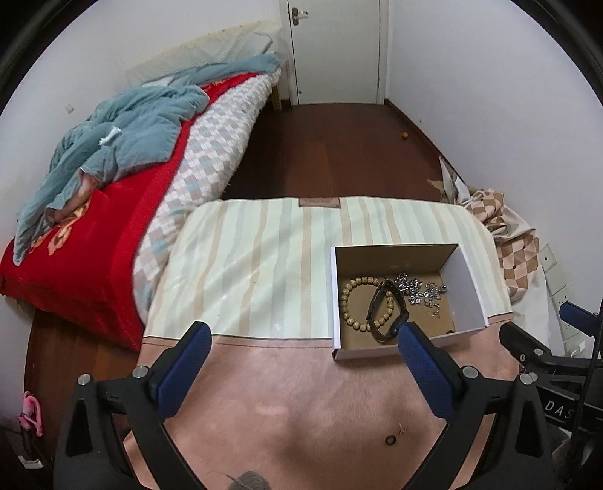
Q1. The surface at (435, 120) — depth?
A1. Roughly 114.9 cm

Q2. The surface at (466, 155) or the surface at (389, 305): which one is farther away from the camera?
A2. The surface at (466, 155)

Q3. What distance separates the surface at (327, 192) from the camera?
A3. Roughly 111.4 cm

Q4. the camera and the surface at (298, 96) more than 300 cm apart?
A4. No

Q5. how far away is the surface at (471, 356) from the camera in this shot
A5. Roughly 23.5 cm

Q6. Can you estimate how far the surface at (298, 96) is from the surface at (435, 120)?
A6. Roughly 134.6 cm

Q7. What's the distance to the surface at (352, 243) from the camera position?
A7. Roughly 35.7 cm

